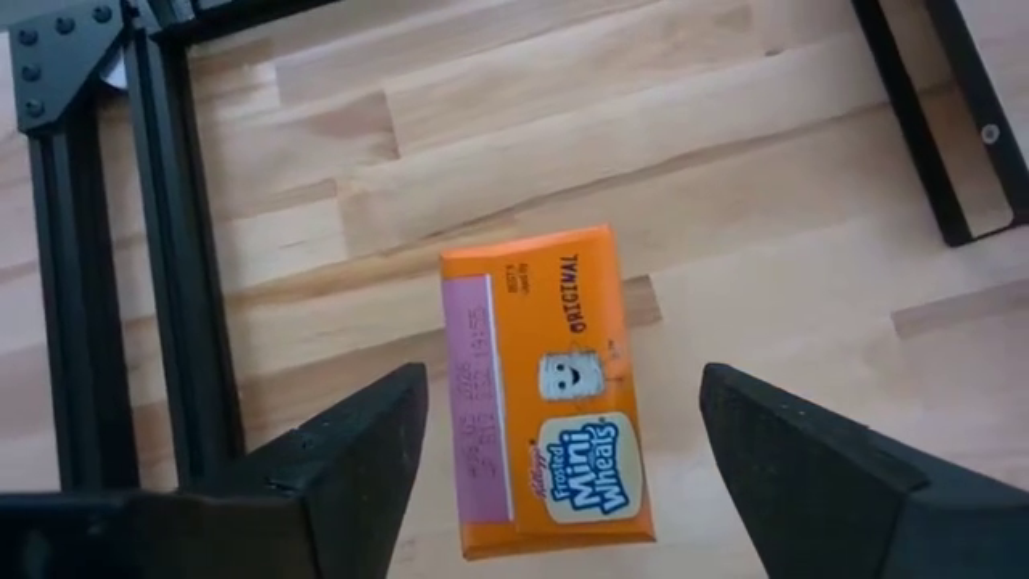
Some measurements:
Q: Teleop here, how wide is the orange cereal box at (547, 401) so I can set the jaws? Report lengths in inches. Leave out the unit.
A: 1.6
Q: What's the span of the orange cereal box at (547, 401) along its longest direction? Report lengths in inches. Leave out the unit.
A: 2.7
